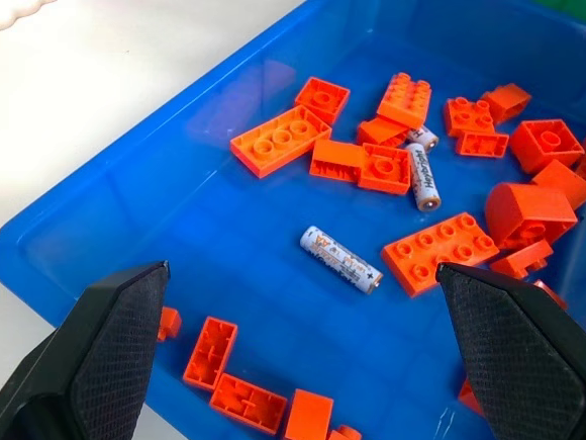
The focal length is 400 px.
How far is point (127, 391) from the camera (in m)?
0.074
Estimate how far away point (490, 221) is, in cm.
24.0
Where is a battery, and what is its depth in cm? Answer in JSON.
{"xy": [315, 242], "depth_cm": 21.9}
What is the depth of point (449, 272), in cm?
9.7
